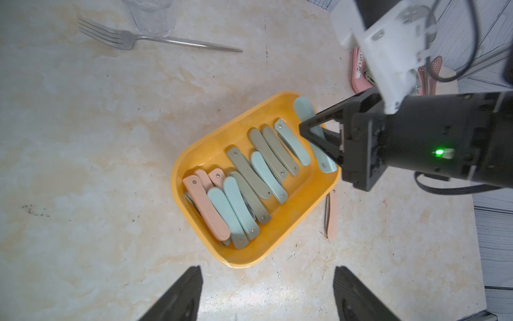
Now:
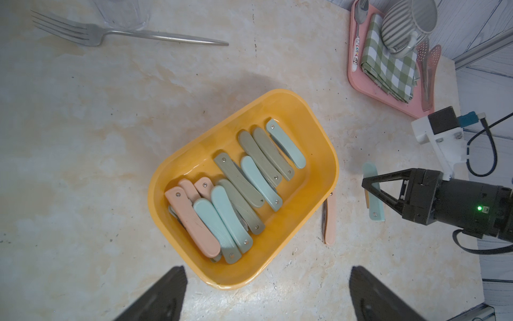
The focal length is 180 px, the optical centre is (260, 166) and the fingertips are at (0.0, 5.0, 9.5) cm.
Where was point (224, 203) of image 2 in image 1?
[235, 193]
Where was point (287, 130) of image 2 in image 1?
[294, 130]
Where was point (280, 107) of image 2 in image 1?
[287, 109]
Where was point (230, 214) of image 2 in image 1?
[239, 203]
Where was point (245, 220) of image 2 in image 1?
[253, 210]
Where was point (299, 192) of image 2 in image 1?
[303, 188]
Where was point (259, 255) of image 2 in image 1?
[264, 242]
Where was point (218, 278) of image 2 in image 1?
[227, 258]
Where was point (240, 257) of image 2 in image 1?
[248, 243]
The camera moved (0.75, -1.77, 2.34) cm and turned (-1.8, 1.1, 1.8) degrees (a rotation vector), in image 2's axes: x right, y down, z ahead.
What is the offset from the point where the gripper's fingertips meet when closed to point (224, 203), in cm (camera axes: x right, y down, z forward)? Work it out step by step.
Match in image 1: (235, 193)
Lens distortion: small, but non-square pixels can throw off triangulation
Estimated depth ≈ 25.1 cm
Right of the camera ≈ -5.0 cm
Down from the camera ≈ 4.8 cm
From the fingertips = (right, down, depth) - fingertips = (-5.0, 4.8, 25.1) - (0.0, 5.0, 9.5) = (-5.0, -0.2, 15.6) cm
Between the fingers? no
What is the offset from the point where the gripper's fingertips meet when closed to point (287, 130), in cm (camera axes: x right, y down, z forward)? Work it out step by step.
Match in image 1: (294, 130)
Lens distortion: small
Without the rotation = (294, 130) rotated by (1.8, -1.1, -1.8) degrees = (289, 123)
Parallax in y = 123 - 130 = -7 px, too small to triangulate
Estimated depth ≈ 32.0 cm
Right of the camera ≈ 4.9 cm
Down from the camera ≈ -6.0 cm
From the fingertips = (right, down, depth) - fingertips = (4.9, -6.0, 32.0) - (0.0, 5.0, 9.5) = (4.9, -11.0, 22.5) cm
Between the fingers? no
